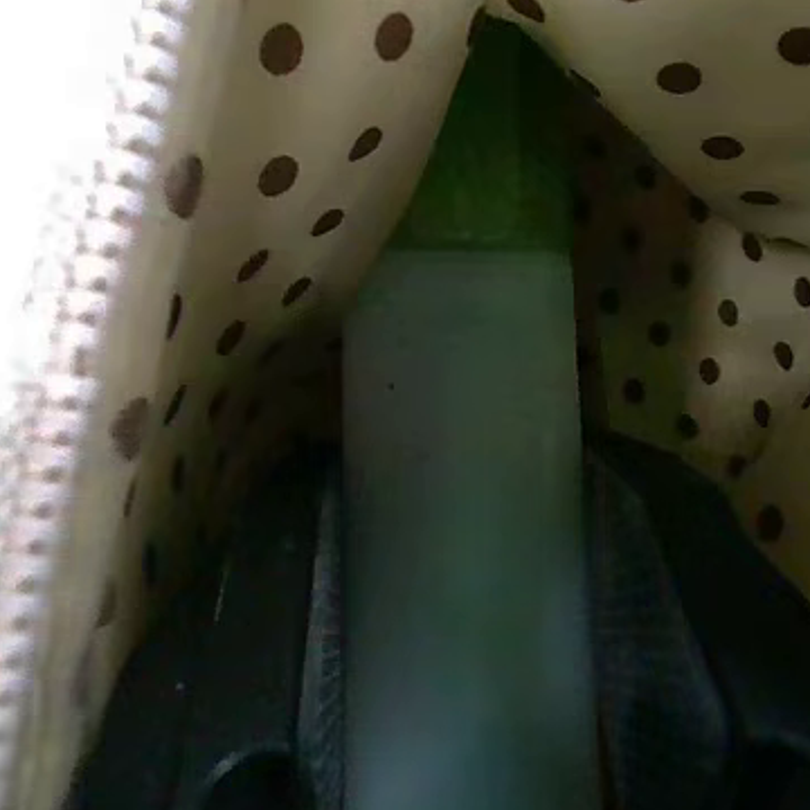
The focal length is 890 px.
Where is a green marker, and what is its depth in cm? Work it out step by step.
Location: (471, 763)
Edges: (347, 477), (579, 477)
Size in pixels = 579 - 347 = 232 px
Actual size ≈ 2.2 cm
Depth = focal length · actual size / size in pixels = 890 · 2.2 / 232 = 8.4 cm
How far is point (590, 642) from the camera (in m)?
0.083
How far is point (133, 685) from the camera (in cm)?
6.0
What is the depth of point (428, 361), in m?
0.086
